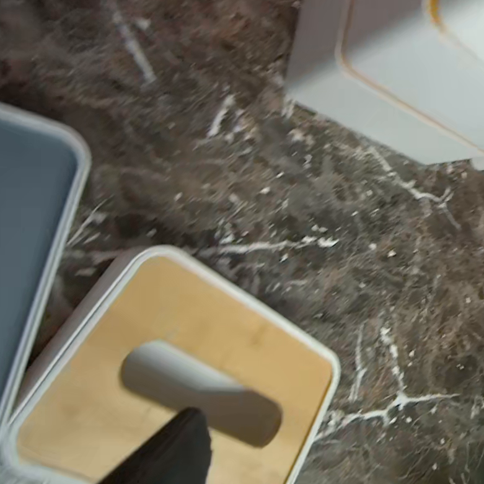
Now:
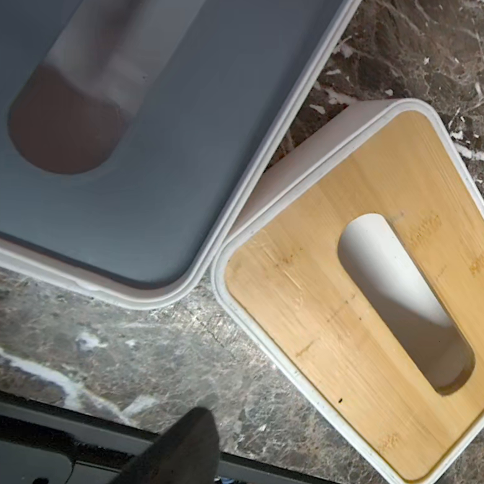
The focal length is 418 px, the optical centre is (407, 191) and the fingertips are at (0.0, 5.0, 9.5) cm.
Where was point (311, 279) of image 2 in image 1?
[102, 416]
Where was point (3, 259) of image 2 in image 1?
out of view
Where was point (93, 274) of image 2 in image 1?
out of view
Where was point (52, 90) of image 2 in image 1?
out of view
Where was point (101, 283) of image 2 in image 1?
out of view
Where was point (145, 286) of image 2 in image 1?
out of view
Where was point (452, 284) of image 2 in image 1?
[238, 362]
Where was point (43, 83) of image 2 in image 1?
out of view
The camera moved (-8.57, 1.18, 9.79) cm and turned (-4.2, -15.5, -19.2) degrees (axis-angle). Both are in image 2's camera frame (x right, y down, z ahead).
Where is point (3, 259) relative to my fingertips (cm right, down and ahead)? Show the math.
Match in image 1: out of view, so can't triangulate
Depth by eye ≈ 14.2 cm
Right of the camera = (x − centre x) × depth / focal length = (3 − 407) × 14.2 / 418 = -13.7 cm
Down from the camera = (y − centre y) × depth / focal length = (259 − 191) × 14.2 / 418 = 2.3 cm
Offset = (right, down, depth) − fingertips = (-13.7, 2.3, 14.2) − (0.0, 5.0, 9.5) = (-13.7, -2.7, 4.7) cm
Between the fingers? no
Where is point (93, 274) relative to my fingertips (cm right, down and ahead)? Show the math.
Match in image 1: out of view, so can't triangulate
Depth by eye ≈ 15.5 cm
Right of the camera ≈ -11.7 cm
Down from the camera ≈ 2.9 cm
Offset = (right, down, depth) − fingertips = (-11.7, 2.9, 15.5) − (0.0, 5.0, 9.5) = (-11.7, -2.1, 6.0) cm
Between the fingers? no
